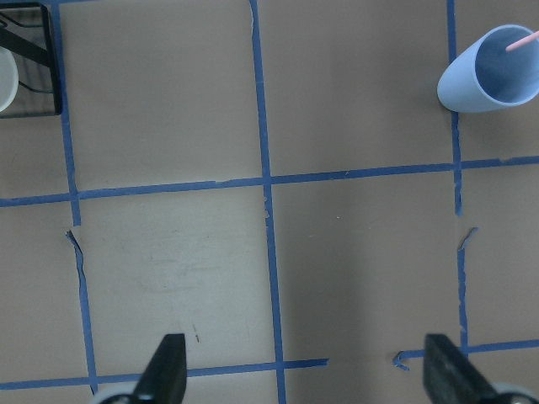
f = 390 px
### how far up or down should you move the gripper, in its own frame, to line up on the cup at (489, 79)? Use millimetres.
up: 170

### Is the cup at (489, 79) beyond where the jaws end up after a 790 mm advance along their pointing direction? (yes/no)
no

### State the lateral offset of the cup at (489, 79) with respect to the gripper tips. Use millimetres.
right: 244

